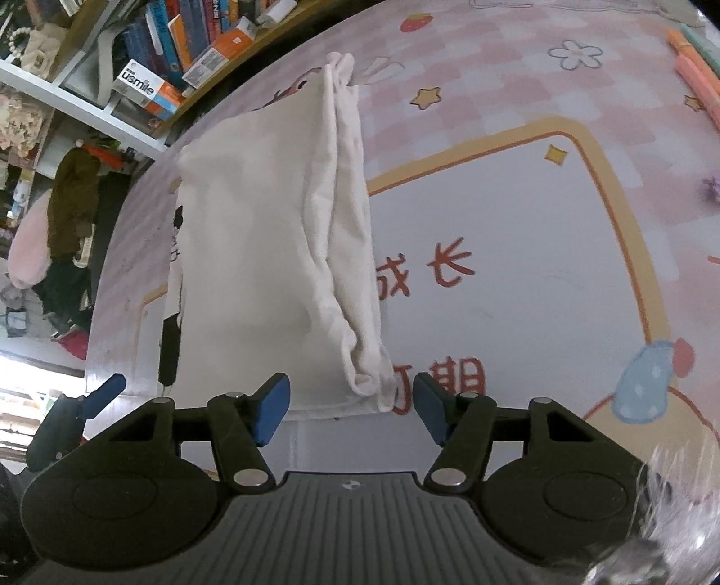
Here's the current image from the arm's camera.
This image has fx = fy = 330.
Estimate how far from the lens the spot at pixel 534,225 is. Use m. Approximately 0.149 m.
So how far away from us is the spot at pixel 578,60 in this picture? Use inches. Approximately 5.8 in.
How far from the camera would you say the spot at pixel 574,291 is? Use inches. Approximately 5.1 in.
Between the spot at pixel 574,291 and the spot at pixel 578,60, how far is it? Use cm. Approximately 17.4 cm.
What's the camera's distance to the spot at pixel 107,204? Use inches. Approximately 25.0 in.
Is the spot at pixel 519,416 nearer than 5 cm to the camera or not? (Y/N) N.
